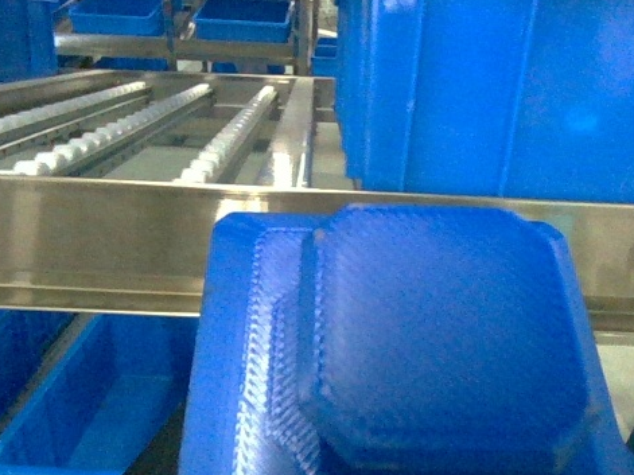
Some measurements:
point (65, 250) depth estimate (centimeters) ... 36.1
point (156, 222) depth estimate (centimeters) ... 35.4
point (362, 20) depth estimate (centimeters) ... 33.6
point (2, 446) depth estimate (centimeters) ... 63.6
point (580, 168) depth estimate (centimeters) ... 35.5
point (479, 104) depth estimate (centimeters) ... 33.7
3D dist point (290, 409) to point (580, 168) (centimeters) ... 34.5
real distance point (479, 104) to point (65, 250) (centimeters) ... 28.3
